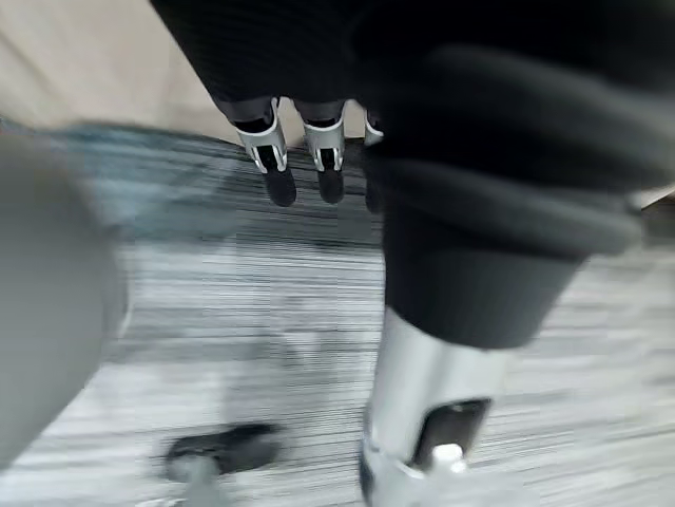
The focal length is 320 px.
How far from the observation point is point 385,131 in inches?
2.59

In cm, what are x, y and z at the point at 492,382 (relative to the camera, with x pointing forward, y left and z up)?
(7.7, -3.5, -2.9)

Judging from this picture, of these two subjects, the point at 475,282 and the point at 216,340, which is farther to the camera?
the point at 216,340

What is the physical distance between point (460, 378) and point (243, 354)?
0.547 m

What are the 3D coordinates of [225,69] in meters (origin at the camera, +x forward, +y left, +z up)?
(0.077, 0.029, 0.047)

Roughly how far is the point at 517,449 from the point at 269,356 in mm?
613

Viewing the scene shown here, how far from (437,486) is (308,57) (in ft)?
0.368

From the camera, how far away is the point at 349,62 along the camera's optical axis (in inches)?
2.45

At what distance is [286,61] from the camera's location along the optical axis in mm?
69

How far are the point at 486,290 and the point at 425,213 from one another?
0.80 inches

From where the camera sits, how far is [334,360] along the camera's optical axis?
0.606 metres

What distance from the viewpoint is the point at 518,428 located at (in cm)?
73.1

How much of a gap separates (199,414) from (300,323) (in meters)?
0.228

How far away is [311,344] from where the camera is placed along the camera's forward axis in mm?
592

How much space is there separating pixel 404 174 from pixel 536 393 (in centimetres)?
85.3

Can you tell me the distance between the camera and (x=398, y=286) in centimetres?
7.6

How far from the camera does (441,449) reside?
0.085m

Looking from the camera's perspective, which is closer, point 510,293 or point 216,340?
point 510,293

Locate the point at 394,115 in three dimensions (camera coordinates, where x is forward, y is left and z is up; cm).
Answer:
(6.2, -0.9, 2.9)

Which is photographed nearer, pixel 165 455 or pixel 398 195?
pixel 398 195

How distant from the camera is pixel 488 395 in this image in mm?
80
